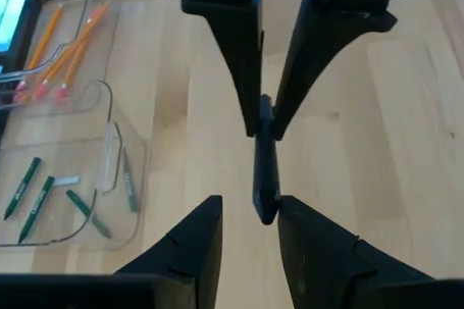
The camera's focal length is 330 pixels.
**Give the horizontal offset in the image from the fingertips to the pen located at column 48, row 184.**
Just about 9.4 inches to the left.

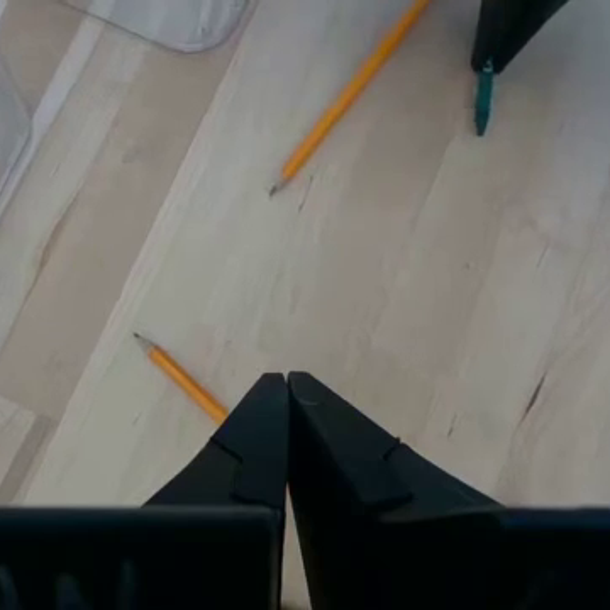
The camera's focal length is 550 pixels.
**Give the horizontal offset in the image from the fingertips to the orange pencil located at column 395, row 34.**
Just about 3.5 inches to the right.

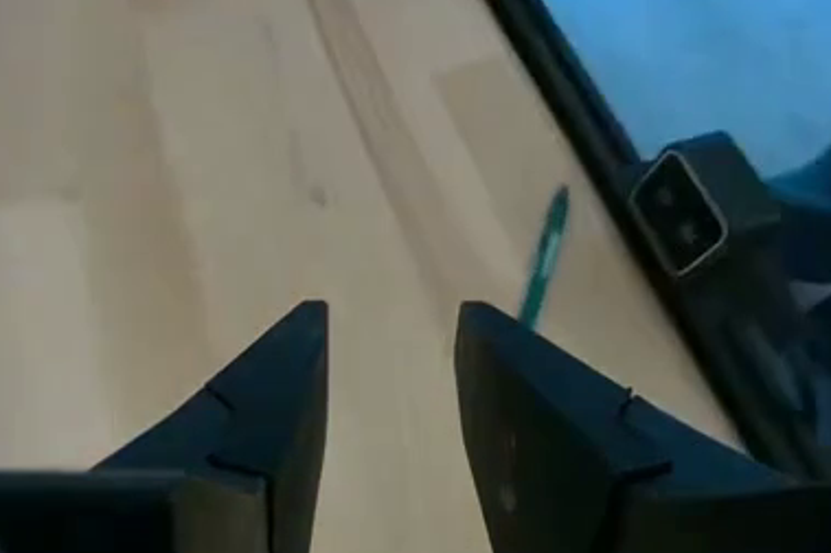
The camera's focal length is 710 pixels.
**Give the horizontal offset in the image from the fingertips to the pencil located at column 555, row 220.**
Just about 3.6 inches to the right.

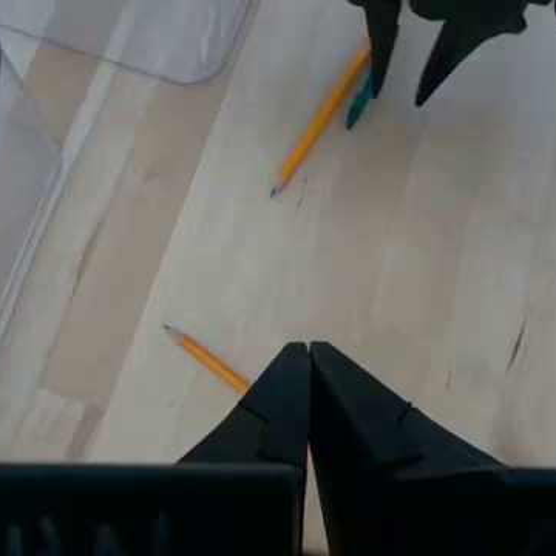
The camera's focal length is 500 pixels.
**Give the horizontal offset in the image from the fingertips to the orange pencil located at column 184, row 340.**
Just about 2.4 inches to the left.

